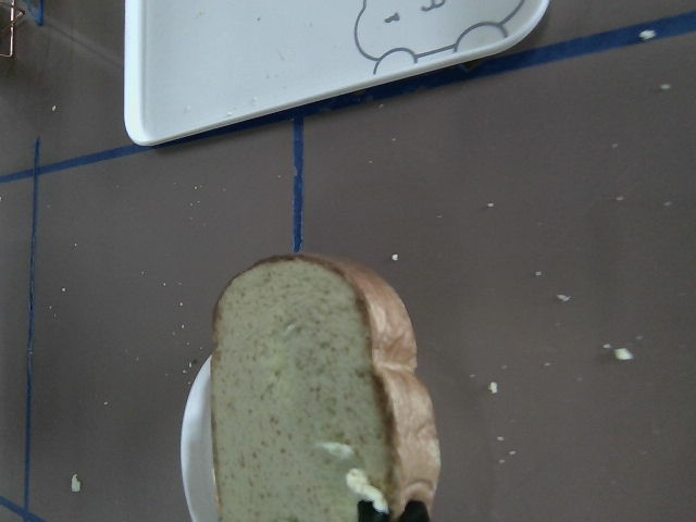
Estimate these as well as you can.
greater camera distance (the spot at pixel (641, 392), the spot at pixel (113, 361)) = spot at pixel (113, 361)
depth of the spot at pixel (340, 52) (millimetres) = 330
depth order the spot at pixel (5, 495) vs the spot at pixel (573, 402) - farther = spot at pixel (5, 495)
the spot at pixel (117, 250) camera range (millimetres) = 456
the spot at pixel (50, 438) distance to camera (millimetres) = 507
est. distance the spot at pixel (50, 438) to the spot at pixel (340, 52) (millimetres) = 469
